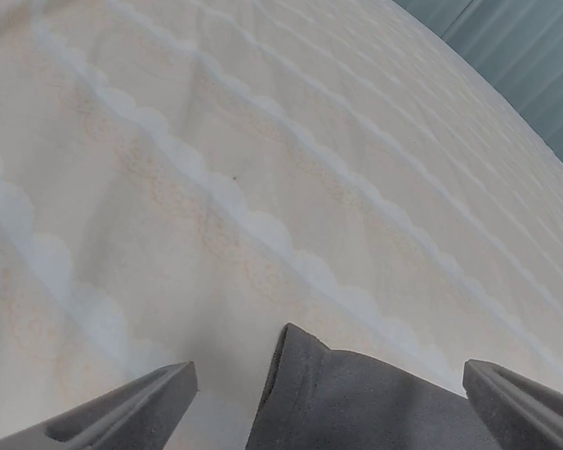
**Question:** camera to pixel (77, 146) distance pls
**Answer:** 126 mm

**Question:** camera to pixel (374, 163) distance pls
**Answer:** 214 mm

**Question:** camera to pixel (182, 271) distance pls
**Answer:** 119 mm

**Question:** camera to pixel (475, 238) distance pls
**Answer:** 223 mm

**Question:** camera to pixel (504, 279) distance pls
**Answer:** 212 mm

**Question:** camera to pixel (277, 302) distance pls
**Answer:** 128 mm

